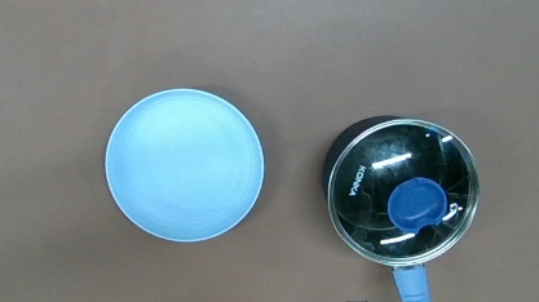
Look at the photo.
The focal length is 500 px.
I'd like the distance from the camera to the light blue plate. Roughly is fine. 26 inches
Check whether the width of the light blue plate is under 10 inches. yep
